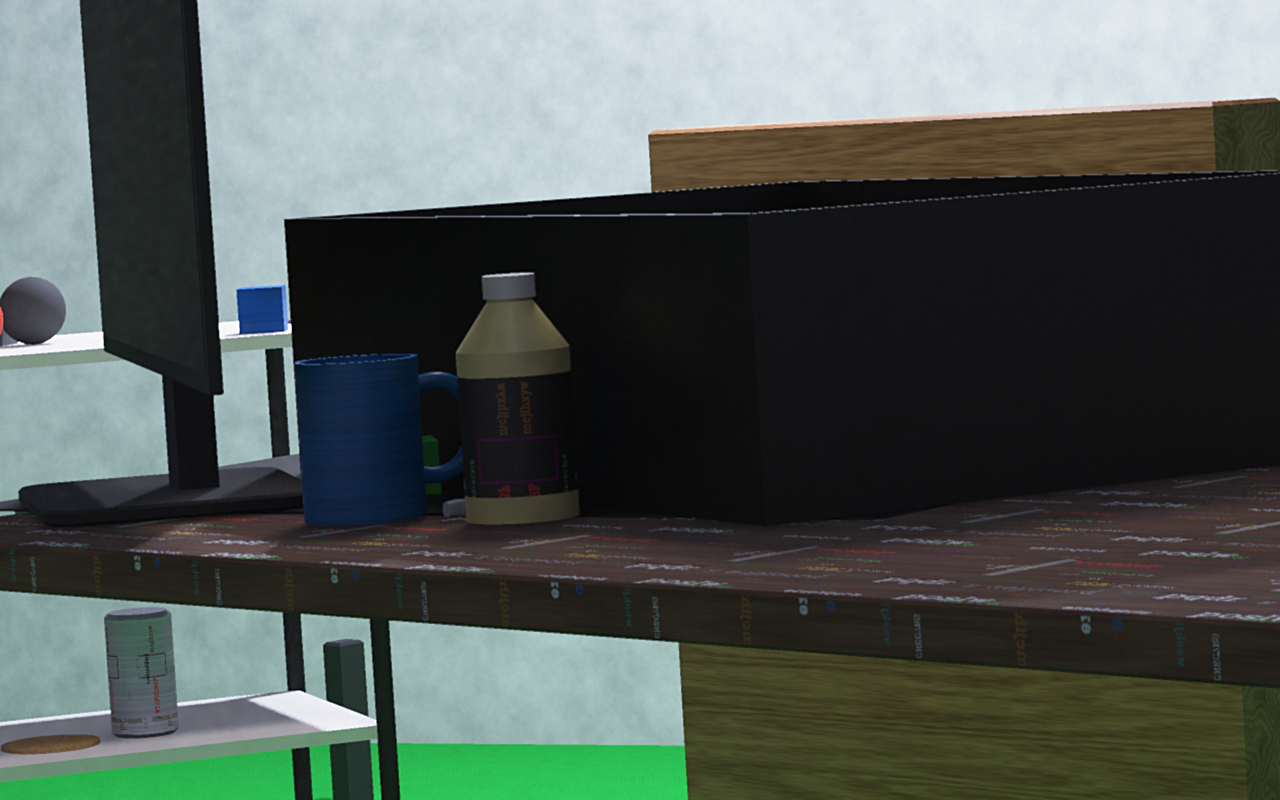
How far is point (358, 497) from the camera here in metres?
2.463

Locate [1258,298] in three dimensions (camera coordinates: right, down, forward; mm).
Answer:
(360, -59, 2479)

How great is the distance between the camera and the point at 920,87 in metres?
6.314

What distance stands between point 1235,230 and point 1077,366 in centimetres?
13.5

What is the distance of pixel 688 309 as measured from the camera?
2.372 metres

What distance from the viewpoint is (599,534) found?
2.346 meters

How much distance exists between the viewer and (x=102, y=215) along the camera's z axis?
2878 millimetres

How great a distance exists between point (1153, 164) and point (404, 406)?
1.561 meters

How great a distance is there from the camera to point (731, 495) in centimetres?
234.9

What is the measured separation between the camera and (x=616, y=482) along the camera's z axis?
8.078ft

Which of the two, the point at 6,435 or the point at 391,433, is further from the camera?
the point at 6,435

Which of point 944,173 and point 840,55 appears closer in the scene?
point 944,173

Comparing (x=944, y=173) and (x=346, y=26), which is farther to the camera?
(x=346, y=26)

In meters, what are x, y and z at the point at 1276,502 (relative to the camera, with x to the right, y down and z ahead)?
(0.343, 0.055, 2.300)

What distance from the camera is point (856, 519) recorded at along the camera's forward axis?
2340 mm

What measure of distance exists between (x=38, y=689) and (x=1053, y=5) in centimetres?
207.8

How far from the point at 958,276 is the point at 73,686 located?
188.62 inches
